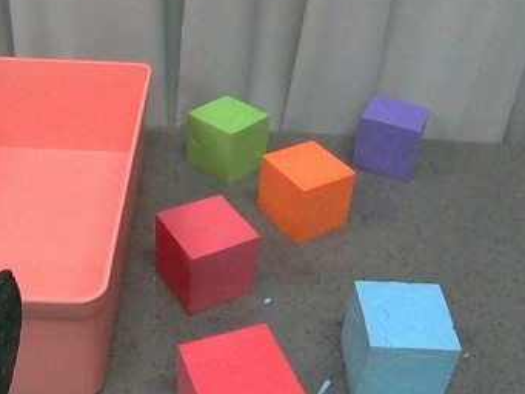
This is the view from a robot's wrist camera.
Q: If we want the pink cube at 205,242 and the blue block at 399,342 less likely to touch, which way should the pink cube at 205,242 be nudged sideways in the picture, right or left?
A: Left
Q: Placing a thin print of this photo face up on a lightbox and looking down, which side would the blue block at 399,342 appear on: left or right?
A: Right
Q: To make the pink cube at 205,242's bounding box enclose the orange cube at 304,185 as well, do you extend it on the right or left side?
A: Right
